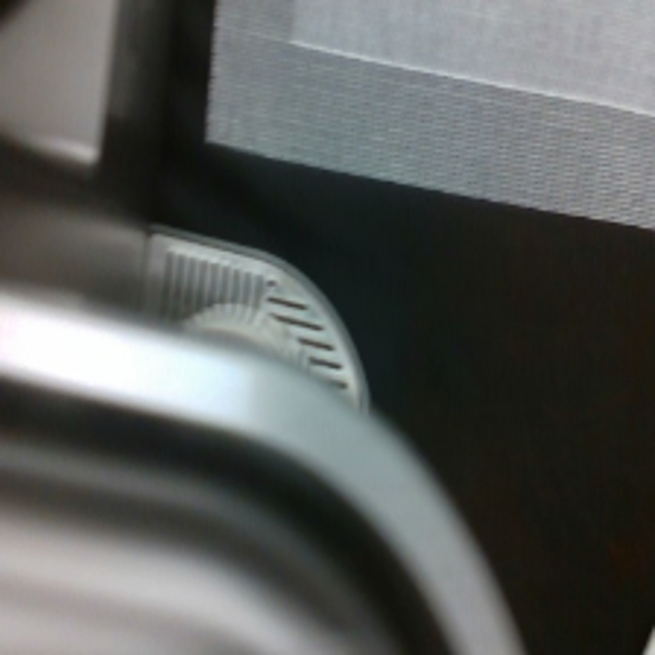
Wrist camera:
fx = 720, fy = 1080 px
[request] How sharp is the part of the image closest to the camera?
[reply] Blurry and out of focus.
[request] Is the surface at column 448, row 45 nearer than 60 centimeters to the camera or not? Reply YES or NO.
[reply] YES
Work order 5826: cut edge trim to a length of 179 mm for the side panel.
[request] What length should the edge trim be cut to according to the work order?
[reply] The edge trim should be cut to 179 mm.
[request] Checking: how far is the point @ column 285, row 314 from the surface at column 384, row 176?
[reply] approximately 7.8 centimeters
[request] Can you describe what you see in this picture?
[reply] A blurry, shiny metallic curved edge fills the lower left, with a pale slotted piece behind it, a dark area to the right and a grey woven-looking surface at the top.
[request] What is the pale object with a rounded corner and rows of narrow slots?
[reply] It looks like a light grey slotted or ribbed piece, perhaps plastic, but I can't tell exactly what it is.
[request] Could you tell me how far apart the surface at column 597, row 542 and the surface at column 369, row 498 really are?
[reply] approximately 34.4 centimeters
